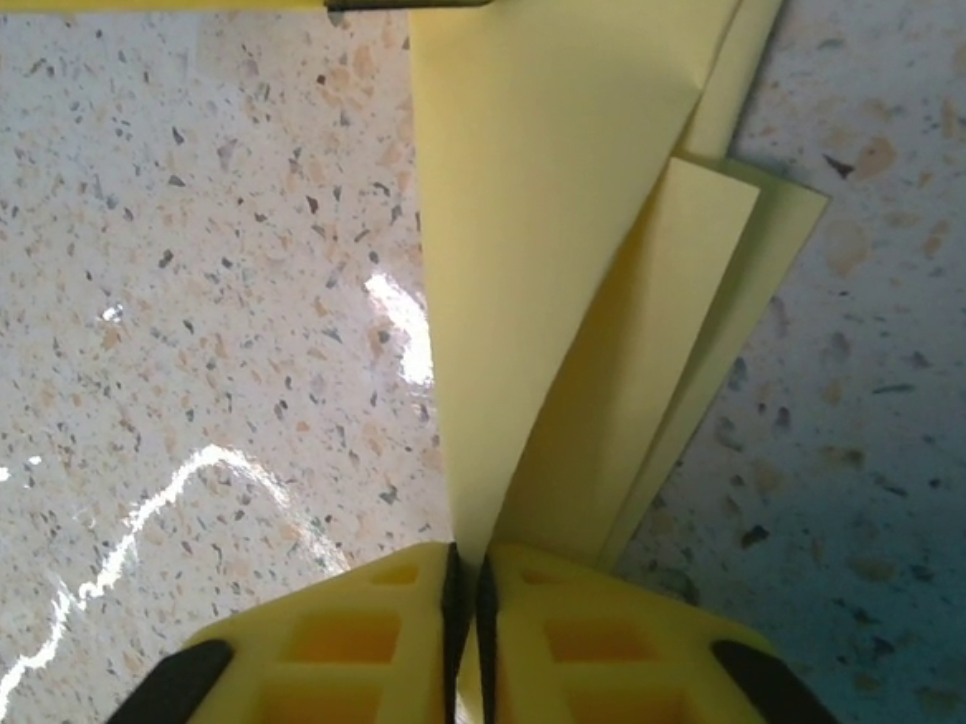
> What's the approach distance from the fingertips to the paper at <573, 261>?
0.6 centimeters
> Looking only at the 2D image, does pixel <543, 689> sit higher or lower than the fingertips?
lower
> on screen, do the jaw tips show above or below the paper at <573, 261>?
below
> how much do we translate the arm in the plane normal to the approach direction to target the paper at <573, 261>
right 1.2 centimeters, up 4.5 centimeters
